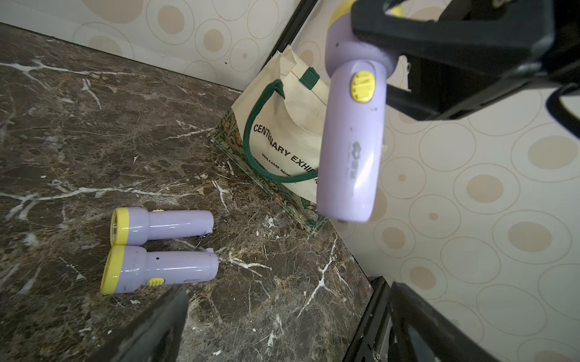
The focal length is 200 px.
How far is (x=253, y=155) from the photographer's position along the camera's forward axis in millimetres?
381

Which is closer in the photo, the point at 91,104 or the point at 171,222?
the point at 171,222

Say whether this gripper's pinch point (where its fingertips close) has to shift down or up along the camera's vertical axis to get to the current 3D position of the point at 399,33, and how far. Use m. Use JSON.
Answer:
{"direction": "up", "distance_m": 0.117}

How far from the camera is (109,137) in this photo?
0.32 metres

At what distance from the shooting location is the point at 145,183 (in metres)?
0.32

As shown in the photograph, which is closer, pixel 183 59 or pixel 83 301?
pixel 83 301

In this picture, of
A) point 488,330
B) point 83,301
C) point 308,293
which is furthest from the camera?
point 488,330

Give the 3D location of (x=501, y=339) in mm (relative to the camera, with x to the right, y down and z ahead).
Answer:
(477, 330, 450)

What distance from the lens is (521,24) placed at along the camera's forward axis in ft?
0.27

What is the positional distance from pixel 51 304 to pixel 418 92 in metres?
0.37

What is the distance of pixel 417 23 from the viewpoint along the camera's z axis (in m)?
0.10

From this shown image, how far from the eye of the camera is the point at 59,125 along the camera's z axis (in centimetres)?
28.8

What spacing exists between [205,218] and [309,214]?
0.781 feet

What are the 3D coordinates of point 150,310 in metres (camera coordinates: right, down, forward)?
(-0.051, 0.045, 0.075)

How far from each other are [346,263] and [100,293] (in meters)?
0.47

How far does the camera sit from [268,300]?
332 mm

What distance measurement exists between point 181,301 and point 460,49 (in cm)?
16.3

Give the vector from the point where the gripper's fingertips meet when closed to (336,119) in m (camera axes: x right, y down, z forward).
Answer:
(0.028, -0.082, 0.018)

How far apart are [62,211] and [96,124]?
15.0 centimetres

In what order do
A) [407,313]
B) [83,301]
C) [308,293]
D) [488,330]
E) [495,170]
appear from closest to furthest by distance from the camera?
[407,313], [83,301], [308,293], [495,170], [488,330]

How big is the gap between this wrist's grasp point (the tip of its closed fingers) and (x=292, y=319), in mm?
294

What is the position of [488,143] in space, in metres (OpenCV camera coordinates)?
(0.425, -0.073, 0.427)

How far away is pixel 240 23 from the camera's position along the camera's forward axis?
570 millimetres

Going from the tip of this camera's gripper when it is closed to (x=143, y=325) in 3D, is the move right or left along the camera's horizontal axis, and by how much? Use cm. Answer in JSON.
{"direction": "left", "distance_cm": 4.9}

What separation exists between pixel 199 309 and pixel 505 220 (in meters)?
0.60

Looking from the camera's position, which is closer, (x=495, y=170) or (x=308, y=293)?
(x=308, y=293)

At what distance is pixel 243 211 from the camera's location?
0.40 metres
